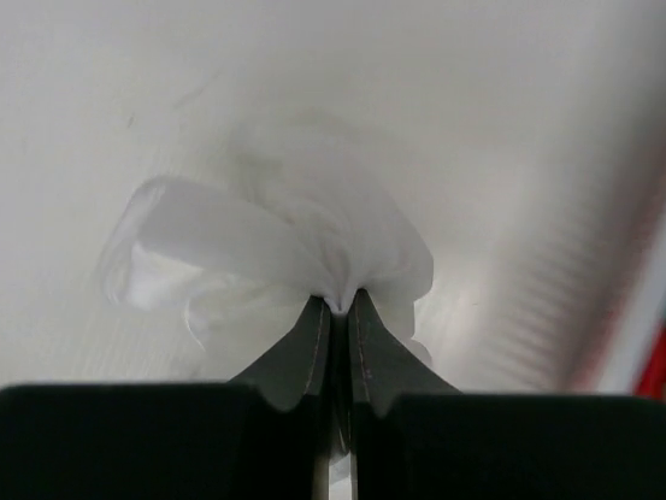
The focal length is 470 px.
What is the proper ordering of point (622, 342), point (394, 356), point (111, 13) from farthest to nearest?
point (111, 13) > point (622, 342) > point (394, 356)

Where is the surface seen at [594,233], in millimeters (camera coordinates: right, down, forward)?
(163, -10, 287)

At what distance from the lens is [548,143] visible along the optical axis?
290 mm

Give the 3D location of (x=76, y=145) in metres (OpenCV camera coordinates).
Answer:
(-0.165, -0.067, 0.304)

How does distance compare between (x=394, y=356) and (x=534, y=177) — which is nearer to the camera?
(x=394, y=356)

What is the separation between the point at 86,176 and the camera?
0.303m

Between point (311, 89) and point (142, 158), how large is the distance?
0.381ft

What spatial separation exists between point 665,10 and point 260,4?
0.258 metres

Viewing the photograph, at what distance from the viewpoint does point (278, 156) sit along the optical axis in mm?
297

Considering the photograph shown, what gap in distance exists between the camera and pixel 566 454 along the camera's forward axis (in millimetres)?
31

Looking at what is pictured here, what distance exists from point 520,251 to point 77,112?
29.6cm

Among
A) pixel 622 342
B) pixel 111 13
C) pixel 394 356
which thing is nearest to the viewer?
pixel 394 356

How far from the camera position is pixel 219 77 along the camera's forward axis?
0.301 meters

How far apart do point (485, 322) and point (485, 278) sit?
27 millimetres

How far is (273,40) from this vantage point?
0.300 metres

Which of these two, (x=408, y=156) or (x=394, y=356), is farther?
(x=408, y=156)

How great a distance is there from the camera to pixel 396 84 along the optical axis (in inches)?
11.64

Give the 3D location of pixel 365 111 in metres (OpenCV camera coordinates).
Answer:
(0.021, -0.087, 0.296)

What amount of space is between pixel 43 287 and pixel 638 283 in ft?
1.227

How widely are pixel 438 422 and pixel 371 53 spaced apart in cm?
29.8

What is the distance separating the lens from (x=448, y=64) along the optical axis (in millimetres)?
294

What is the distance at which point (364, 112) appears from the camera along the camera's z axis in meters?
0.296
